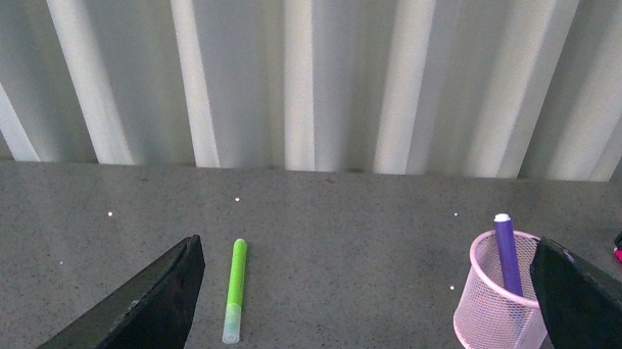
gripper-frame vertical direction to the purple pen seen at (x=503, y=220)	Down.
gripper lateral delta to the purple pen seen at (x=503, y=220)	Right by 0.154m.
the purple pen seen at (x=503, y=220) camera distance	0.374m.
